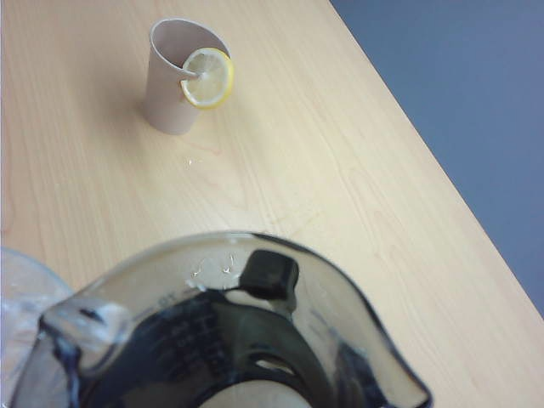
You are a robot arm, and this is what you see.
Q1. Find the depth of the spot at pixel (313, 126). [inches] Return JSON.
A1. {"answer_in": 21}

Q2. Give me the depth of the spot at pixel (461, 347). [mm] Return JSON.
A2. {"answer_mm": 438}

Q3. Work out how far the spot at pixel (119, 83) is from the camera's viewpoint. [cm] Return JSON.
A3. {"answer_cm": 42}

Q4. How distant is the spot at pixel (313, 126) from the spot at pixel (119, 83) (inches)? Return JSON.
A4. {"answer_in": 10}

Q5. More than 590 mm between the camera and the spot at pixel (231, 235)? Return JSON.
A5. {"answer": false}

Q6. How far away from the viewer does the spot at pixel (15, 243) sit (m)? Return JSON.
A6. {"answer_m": 0.29}

